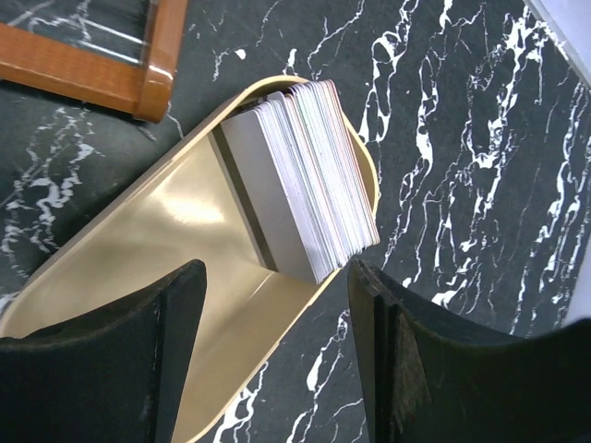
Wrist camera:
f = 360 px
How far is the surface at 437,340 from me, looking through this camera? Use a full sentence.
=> The surface at 437,340 is at a depth of 64 millimeters.
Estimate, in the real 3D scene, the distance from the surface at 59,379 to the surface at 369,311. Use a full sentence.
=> A straight line from the surface at 59,379 to the surface at 369,311 would be 81 millimeters long.
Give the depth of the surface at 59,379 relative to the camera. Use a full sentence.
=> The depth of the surface at 59,379 is 53 millimeters.
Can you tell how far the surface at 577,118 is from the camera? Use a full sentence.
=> By my estimate, the surface at 577,118 is 400 millimeters from the camera.
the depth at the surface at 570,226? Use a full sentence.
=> Looking through the camera, the surface at 570,226 is about 418 millimeters away.
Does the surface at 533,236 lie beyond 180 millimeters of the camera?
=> yes
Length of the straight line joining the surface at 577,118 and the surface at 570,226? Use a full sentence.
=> The real-world distance between the surface at 577,118 and the surface at 570,226 is approximately 122 millimeters.
